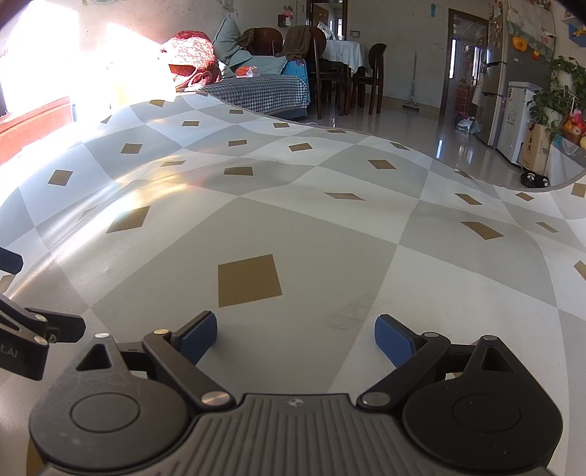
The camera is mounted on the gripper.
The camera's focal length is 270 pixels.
- So which is further, the surface at (x=316, y=123) or the surface at (x=267, y=363)?
A: the surface at (x=267, y=363)
B: the surface at (x=316, y=123)
- B
- How far back from the lens is the surface at (x=361, y=97)?
A: 4.21m
B: 2.75m
C: 1.79m
D: 1.17m
- B
- Estimate the distance from the camera to the surface at (x=387, y=122).
A: 2.42m
B: 0.54m
C: 1.14m
D: 5.16m
- A
- Please tell me the depth of the surface at (x=506, y=160) as seen from the camera.
A: 1.01m
B: 0.57m
C: 0.32m
D: 1.78m
- D
- How far is the surface at (x=267, y=363) from the surface at (x=259, y=69)?
A: 2.16m
B: 8.23m
C: 4.22m
- A
